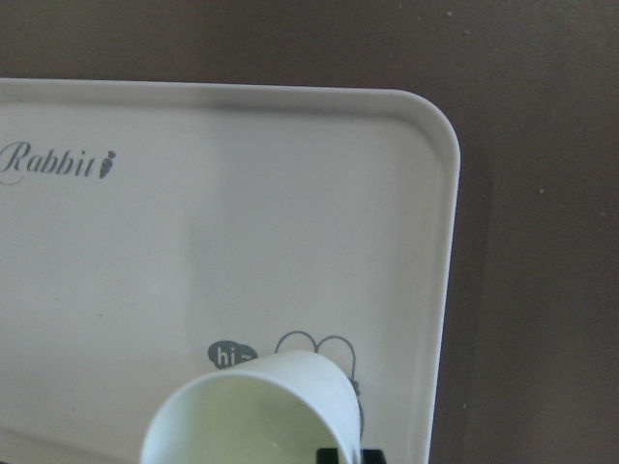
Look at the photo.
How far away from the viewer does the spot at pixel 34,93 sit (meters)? around 0.271 meters
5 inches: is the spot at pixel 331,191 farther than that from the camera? yes
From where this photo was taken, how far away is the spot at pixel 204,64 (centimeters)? around 25.2 centimeters
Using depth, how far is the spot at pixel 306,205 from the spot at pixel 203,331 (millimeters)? around 89 millimeters
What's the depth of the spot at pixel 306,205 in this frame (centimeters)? around 23.3 centimeters
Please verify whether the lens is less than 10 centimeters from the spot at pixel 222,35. no
